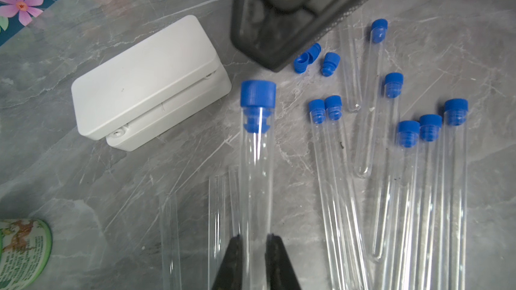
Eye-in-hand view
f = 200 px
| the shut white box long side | 140 mm |
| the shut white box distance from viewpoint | 187 mm |
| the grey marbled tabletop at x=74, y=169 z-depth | 231 mm |
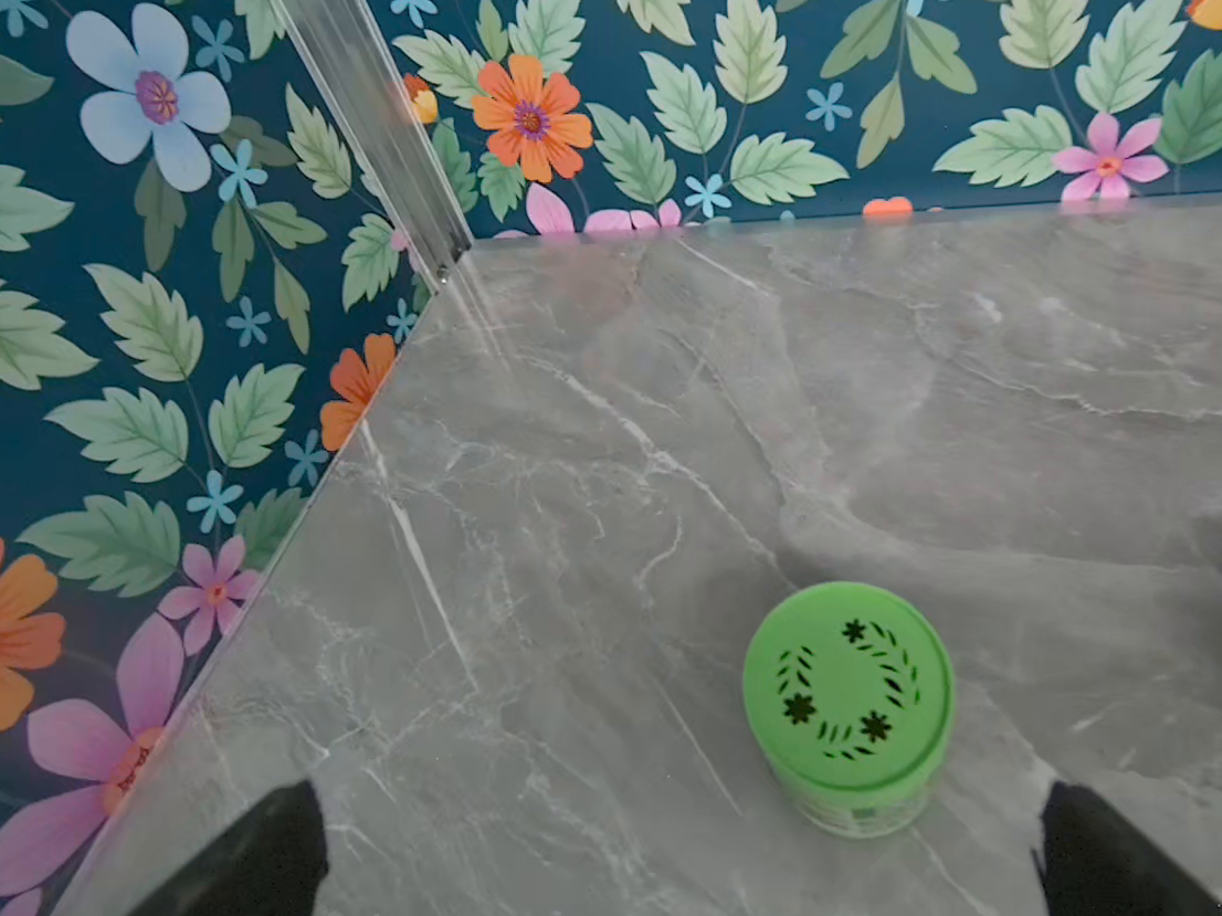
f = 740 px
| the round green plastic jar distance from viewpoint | 237 mm |
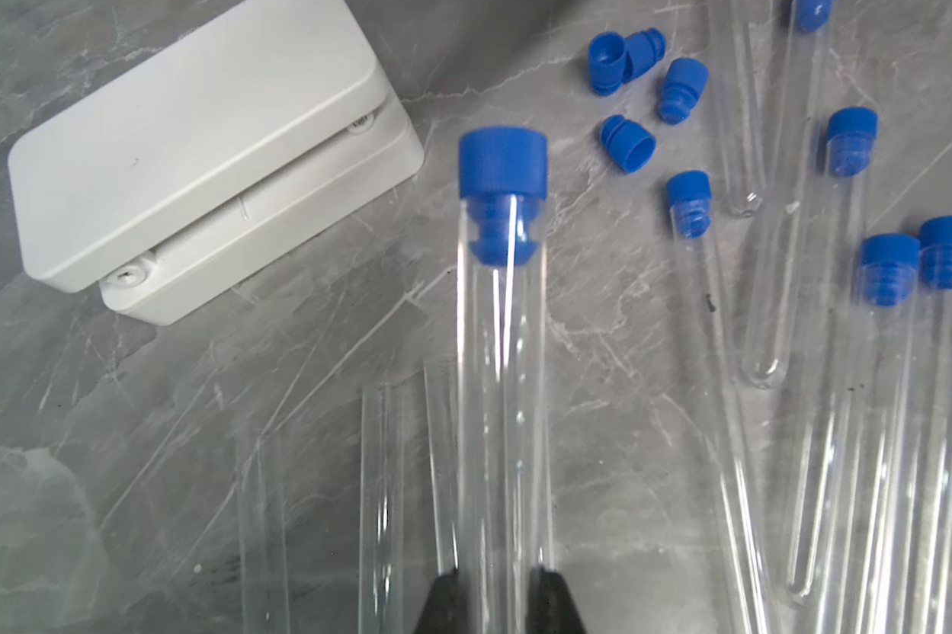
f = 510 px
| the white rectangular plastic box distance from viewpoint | 179 mm |
